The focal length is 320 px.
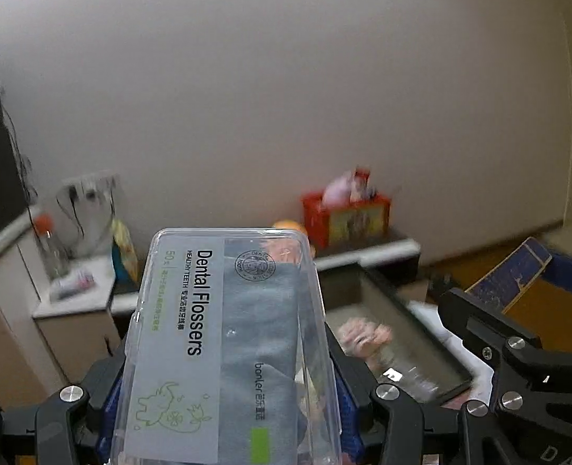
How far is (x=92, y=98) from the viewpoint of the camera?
0.976 meters

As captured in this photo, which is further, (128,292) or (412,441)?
(128,292)

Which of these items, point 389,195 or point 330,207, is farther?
point 389,195

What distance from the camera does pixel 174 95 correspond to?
1.078 metres

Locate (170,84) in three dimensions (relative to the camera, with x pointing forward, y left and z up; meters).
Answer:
(1.057, 0.406, 0.555)

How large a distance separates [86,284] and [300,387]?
1126 millimetres

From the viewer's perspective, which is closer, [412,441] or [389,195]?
[412,441]

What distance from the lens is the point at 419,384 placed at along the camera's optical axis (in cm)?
26.1

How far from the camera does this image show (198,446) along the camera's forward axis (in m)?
0.065

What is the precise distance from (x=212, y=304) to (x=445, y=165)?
176.3 centimetres

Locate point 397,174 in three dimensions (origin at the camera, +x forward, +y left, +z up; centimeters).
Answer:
(149.1, -54.6, 27.7)

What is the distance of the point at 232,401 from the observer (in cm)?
7.6

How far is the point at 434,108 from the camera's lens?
143.6 cm

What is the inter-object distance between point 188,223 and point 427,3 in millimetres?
1611

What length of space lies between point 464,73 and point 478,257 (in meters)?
1.120

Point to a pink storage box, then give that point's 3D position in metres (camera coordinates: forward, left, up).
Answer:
[418, 346], at (0.295, -0.138, -0.111)

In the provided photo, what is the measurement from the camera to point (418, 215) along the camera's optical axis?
63.53 inches

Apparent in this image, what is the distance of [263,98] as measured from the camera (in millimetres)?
1186
